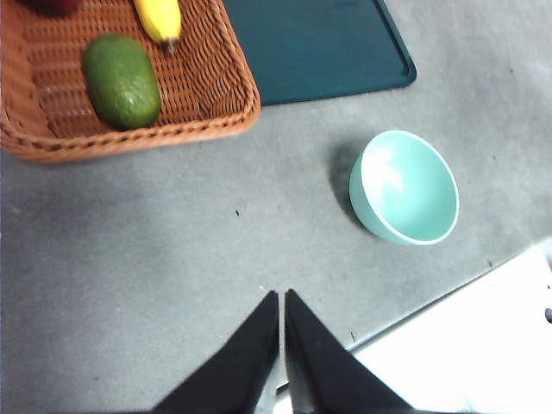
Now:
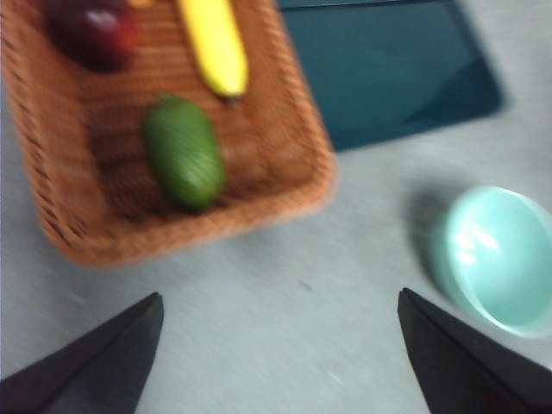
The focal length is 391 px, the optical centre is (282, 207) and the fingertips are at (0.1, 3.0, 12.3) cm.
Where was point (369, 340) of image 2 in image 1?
[293, 258]
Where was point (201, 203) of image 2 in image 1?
[137, 125]
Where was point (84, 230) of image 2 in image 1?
[23, 130]
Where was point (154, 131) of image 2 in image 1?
[96, 56]
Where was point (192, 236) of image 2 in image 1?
[126, 142]
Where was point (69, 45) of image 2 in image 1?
out of view
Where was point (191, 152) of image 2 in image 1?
[130, 75]
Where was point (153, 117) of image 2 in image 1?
[96, 46]
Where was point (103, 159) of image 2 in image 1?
[44, 91]
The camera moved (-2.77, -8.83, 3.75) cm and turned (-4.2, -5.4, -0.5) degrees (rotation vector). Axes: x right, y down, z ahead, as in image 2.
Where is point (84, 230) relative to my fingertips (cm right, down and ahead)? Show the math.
Match in image 1: (23, 130)
Lens distortion: small
With the camera's turn undone = (23, 130) rotated by (4.2, 5.4, 0.5) degrees = (70, 103)
Disparity in y = 103 − 230 = -127 px
Pixels from centre = 103 − 207 = -104 px
Depth = (focal length × move down − pixels from centre × move ahead) / disparity = (391 × (-8.83) − (-104) × 3.75) / (-127) = (-3452.53 − (-390)) / (-127) = -3062.53 / (-127) = 24.1 cm
Right of the camera = (x − centre x) × depth / focal length = (84 − 282) × 24.1 / 391 = -12.2 cm
Down from the camera = (y − centre y) × depth / focal length = (230 − 207) × 24.1 / 391 = 1.4 cm
From the fingertips = (right, down, depth) − fingertips = (-12.2, 1.4, 24.1) − (0.1, 3.0, 12.3) = (-12.3, -1.6, 11.8) cm
Between the fingers? no
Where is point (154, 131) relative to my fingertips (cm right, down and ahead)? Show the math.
Match in image 1: (96, 56)
Lens distortion: small
With the camera's turn undone = (96, 56) rotated by (4.2, 5.4, 0.5) degrees = (136, 27)
Disparity in y = 27 − 131 = -104 px
Pixels from centre = 27 − 207 = -180 px
Depth = (focal length × move down − pixels from centre × move ahead) / disparity = (391 × (-8.83) − (-180) × 3.75) / (-104) = (-3452.53 − (-675)) / (-104) = -2777.53 / (-104) = 26.7 cm
Right of the camera = (x − centre x) × depth / focal length = (154 − 282) × 26.7 / 391 = -8.7 cm
Down from the camera = (y − centre y) × depth / focal length = (131 − 207) × 26.7 / 391 = -5.2 cm
From the fingertips = (right, down, depth) − fingertips = (-8.7, -5.2, 26.7) − (0.1, 3.0, 12.3) = (-8.8, -8.2, 14.4) cm
Between the fingers? no
